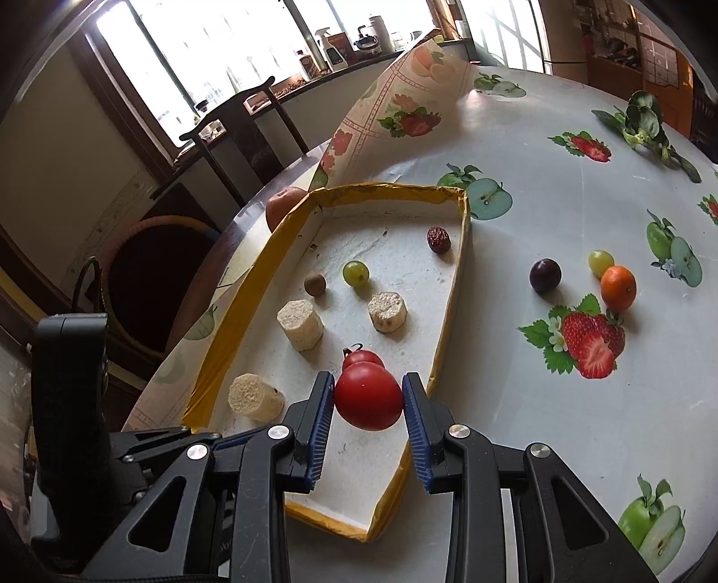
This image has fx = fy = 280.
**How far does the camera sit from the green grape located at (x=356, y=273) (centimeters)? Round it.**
About 25 centimeters.

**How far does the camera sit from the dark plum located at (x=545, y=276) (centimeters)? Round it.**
About 18 centimeters.

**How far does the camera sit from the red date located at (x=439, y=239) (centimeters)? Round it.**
About 24 centimeters.

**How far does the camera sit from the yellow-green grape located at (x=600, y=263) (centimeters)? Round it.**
About 17 centimeters.

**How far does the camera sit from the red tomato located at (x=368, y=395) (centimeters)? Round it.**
About 11 centimeters.

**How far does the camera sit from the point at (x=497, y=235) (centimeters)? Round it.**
About 24 centimeters.

